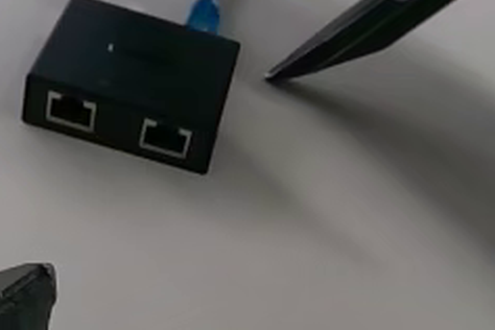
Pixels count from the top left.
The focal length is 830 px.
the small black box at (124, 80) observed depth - 23 centimetres.
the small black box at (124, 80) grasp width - 5 centimetres.
